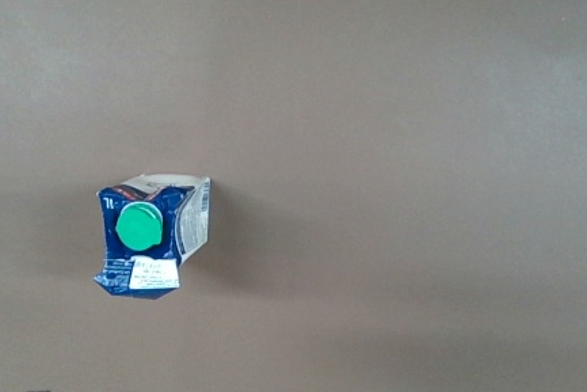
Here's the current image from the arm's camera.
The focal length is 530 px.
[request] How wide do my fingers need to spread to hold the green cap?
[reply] 3.3 cm
